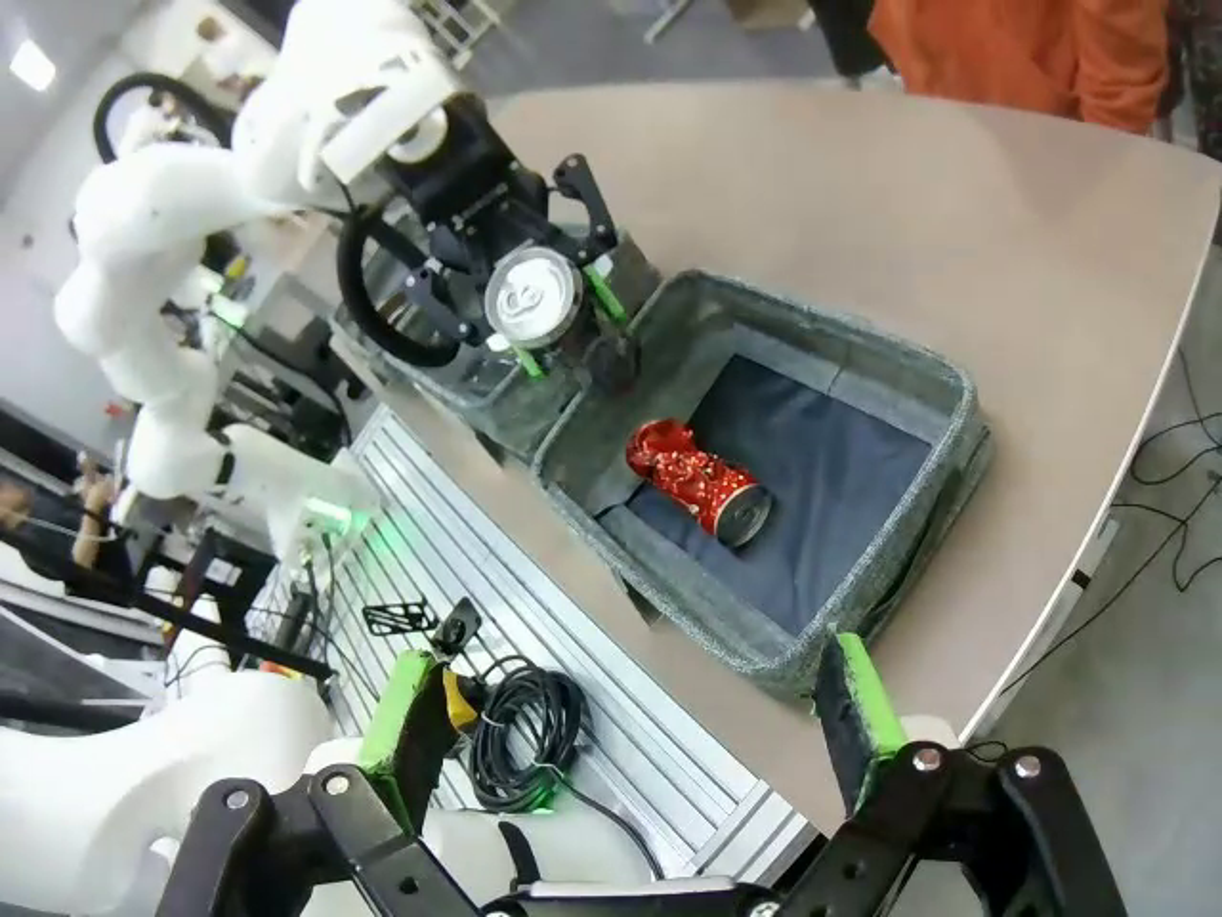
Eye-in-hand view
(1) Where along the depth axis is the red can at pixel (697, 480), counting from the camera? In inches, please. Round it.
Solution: 20 inches
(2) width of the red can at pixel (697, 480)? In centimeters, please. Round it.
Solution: 4 centimeters
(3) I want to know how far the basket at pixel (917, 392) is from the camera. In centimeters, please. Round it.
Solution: 44 centimeters
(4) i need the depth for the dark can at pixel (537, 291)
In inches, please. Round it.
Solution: 15 inches
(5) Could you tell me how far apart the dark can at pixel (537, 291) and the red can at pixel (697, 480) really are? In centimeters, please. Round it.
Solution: 19 centimeters
